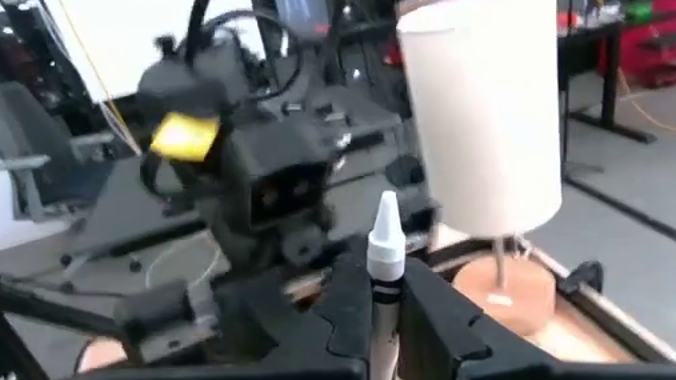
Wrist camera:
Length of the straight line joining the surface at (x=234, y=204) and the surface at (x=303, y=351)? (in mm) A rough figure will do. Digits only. 184
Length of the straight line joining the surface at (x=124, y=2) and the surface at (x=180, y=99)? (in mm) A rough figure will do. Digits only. 2741
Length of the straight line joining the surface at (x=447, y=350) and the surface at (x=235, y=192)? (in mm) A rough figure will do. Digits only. 186
